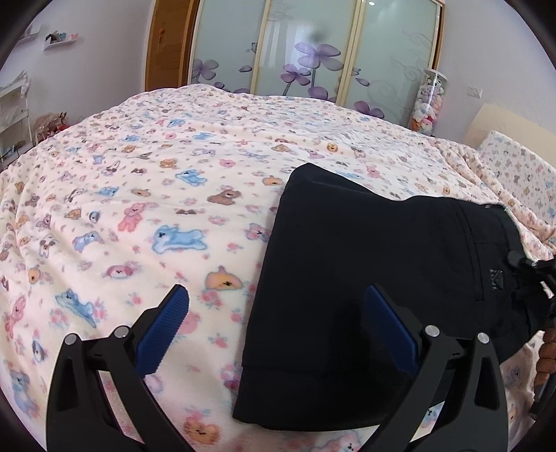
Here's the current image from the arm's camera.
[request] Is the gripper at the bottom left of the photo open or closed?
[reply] Open
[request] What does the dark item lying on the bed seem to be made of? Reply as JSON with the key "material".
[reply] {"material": "fabric"}
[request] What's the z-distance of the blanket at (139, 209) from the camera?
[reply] About 19.6 centimetres.
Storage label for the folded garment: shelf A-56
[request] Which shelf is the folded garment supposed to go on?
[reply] Shelf A-56
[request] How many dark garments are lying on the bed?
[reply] One
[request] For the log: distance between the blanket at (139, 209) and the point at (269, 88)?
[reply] approx 203.5 centimetres
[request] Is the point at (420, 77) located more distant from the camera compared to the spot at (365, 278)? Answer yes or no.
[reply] yes
